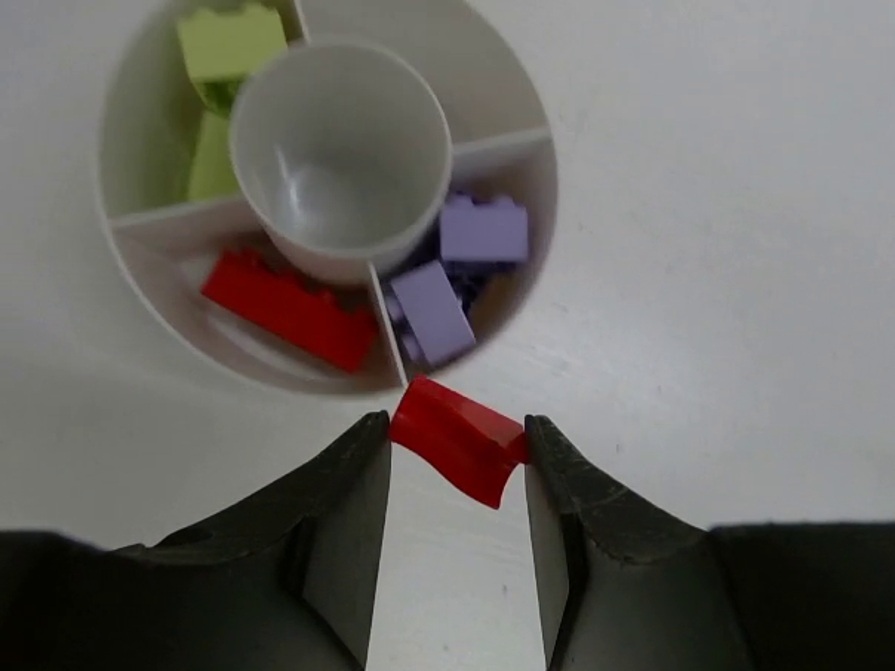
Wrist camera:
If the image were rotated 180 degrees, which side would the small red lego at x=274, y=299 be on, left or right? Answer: right
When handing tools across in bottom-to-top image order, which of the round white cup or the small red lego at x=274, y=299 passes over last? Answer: the round white cup
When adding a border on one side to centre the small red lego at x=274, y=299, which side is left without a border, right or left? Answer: right
